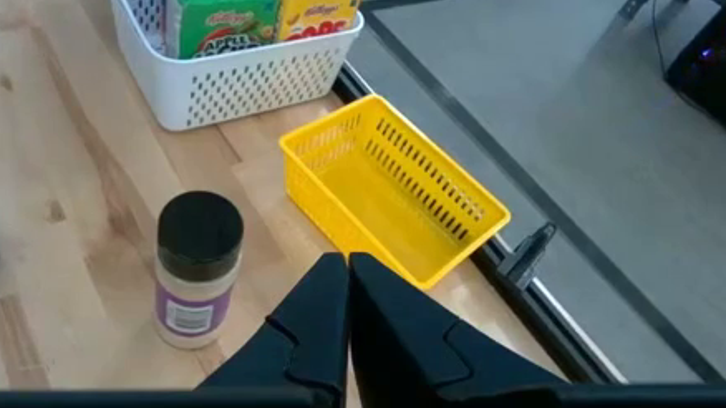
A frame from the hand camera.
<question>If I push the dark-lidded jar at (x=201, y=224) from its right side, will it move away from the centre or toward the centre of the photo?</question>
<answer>Away from the centre</answer>
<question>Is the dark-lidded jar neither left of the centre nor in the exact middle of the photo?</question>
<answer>No</answer>
